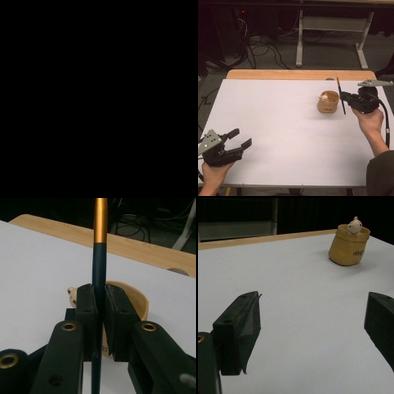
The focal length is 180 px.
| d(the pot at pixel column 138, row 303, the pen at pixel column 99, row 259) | 13.8 centimeters |
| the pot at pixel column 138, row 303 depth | 21.5 centimeters |
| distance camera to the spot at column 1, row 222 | 53.2 centimeters |
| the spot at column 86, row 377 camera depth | 22.4 centimeters |
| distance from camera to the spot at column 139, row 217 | 187.0 centimeters |
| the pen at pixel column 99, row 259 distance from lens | 8.8 centimeters |
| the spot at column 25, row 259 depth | 39.8 centimeters |
